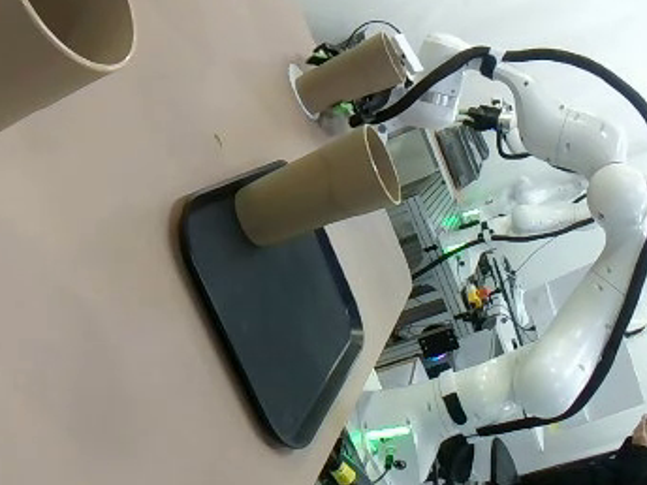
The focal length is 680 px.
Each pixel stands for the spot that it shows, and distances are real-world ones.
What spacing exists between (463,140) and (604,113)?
99.4 centimetres

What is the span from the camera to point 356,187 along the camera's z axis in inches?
25.50

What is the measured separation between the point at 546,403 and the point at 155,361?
751mm

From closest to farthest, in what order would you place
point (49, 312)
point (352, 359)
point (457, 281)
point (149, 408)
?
point (49, 312) → point (149, 408) → point (352, 359) → point (457, 281)

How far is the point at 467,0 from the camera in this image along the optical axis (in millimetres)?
3102

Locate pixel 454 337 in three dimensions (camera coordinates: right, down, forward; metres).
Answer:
(0.524, 0.378, 2.682)

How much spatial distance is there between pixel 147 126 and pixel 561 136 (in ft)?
2.59

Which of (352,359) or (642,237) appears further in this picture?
(642,237)

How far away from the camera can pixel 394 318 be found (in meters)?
1.10

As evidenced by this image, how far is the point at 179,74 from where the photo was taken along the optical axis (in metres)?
0.70

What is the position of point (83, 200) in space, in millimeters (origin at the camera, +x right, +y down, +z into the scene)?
(-177, -33, 484)

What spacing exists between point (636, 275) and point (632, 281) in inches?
0.45

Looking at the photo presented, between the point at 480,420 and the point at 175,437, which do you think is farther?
the point at 480,420

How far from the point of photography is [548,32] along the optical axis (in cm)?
311.7

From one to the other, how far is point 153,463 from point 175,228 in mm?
219

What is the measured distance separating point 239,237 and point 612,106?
2985 millimetres

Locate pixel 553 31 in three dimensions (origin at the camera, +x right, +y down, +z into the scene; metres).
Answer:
(1.116, -1.048, 3.109)

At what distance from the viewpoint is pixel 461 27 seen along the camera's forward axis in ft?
10.38

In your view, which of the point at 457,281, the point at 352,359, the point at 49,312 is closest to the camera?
the point at 49,312

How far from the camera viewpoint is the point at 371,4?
3173mm

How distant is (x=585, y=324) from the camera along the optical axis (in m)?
1.04

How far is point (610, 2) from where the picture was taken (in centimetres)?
302.1

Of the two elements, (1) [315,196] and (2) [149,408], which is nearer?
(2) [149,408]
